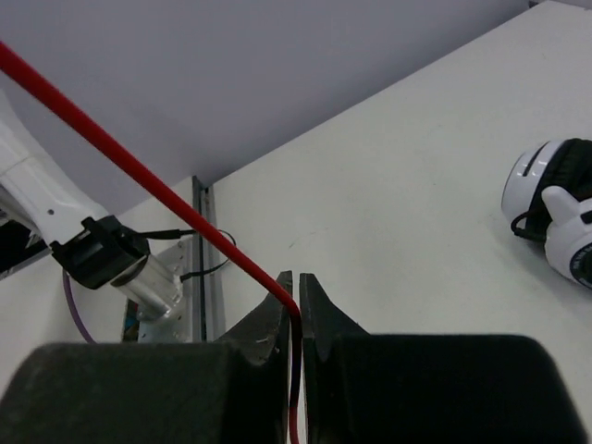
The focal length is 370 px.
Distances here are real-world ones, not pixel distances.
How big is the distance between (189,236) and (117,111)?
0.265 m

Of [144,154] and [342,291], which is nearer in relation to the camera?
[342,291]

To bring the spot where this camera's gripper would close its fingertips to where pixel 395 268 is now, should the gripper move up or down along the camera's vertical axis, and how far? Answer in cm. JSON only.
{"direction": "down", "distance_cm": 2.7}

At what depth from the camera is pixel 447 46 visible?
2.280ft

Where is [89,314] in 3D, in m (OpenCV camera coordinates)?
(-0.352, 0.150, 0.600)

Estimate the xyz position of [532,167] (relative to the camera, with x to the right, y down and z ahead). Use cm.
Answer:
(20.1, -4.9, 31.2)

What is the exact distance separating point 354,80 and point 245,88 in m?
0.210

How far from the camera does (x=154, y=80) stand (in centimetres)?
62.6

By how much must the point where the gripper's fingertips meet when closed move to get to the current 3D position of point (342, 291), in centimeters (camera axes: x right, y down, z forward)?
(5.1, 5.5, 27.7)

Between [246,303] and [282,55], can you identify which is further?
[282,55]

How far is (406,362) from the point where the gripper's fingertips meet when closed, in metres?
0.114

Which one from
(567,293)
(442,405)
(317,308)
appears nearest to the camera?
(442,405)

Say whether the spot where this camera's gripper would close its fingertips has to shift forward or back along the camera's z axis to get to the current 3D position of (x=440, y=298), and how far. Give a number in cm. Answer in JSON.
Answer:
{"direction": "forward", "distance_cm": 22.0}

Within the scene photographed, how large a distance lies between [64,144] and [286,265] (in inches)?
19.40

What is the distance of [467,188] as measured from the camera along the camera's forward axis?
0.445 metres

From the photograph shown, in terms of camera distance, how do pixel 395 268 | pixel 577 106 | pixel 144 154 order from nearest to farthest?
pixel 395 268 < pixel 577 106 < pixel 144 154

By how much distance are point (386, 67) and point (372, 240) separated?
408 millimetres

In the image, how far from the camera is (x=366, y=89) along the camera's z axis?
714 millimetres

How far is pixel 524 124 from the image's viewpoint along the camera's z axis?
47.3cm

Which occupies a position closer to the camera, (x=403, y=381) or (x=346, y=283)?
(x=403, y=381)

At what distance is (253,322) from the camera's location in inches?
3.77

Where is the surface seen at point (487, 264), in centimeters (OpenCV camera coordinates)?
(19.2, 4.0, 37.1)

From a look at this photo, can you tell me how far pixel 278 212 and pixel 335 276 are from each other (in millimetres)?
171

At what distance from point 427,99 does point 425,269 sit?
334mm

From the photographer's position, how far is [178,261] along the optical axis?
1.887ft

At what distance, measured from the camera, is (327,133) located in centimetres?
66.0

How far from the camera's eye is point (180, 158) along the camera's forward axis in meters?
0.725
